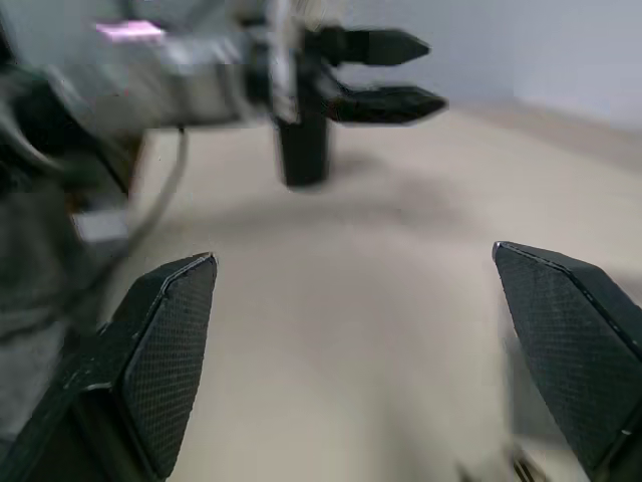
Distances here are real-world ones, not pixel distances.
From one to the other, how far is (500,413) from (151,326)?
0.197 meters

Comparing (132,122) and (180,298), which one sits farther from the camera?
(132,122)

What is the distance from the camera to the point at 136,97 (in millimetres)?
287

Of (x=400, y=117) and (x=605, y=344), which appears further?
(x=400, y=117)

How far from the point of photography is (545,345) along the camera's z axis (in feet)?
0.263

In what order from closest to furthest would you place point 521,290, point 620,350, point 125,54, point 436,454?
point 620,350 < point 521,290 < point 436,454 < point 125,54

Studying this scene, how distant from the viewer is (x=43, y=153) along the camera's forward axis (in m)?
0.290

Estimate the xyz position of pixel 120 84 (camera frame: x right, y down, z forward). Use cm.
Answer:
(-13.9, -11.1, 28.0)

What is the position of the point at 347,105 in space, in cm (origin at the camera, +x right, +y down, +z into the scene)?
(2.3, -9.5, 28.0)

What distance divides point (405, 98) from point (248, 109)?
0.119 meters

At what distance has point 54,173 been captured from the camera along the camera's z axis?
0.998ft

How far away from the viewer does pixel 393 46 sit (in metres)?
0.331

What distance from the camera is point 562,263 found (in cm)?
7.8

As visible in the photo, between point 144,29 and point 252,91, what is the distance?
3.30 inches

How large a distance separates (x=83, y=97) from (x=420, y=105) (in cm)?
23.9

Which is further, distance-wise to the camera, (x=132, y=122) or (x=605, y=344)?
(x=132, y=122)

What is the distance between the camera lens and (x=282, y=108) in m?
0.298

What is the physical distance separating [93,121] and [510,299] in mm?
304

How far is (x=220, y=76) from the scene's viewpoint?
28.8cm

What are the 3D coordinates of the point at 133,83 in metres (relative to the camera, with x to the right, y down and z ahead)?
(-0.130, -0.113, 0.282)

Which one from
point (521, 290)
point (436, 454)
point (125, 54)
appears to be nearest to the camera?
point (521, 290)

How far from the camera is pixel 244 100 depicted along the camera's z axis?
300 mm
